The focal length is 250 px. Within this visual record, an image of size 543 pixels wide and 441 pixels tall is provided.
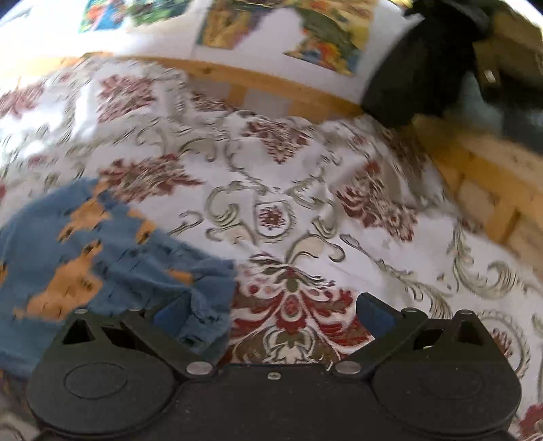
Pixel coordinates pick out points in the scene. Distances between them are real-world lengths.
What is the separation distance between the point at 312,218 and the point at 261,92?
546 mm

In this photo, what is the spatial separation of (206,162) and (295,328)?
345mm

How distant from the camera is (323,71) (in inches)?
26.82

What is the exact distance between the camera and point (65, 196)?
18.7 cm

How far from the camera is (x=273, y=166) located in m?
0.451

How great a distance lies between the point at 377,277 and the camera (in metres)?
0.241

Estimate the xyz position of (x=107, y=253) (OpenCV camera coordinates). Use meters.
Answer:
(-0.113, 0.014, 0.144)

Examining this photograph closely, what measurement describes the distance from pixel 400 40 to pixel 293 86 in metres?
0.356

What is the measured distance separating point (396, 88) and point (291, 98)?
0.346m

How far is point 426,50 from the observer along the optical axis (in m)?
0.350

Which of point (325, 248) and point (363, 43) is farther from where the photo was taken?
point (363, 43)

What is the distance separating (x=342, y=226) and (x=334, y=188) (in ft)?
0.301

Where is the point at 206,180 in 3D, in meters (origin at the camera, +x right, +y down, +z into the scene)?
(-0.104, -0.080, 0.369)

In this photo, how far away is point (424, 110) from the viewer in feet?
1.441

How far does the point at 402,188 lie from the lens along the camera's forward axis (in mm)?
452

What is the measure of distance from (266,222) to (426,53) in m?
0.491

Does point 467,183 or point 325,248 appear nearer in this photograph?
point 325,248

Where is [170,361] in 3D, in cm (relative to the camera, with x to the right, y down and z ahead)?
(-2.7, 3.4, 5.6)

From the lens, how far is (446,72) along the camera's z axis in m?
0.361

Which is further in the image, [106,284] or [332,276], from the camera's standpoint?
[332,276]

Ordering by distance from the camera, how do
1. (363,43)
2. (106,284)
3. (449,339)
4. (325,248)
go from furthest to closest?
1. (363,43)
2. (325,248)
3. (106,284)
4. (449,339)

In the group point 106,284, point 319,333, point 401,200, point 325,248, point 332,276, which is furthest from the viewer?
point 401,200

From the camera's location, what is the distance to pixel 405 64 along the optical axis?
41.3 cm
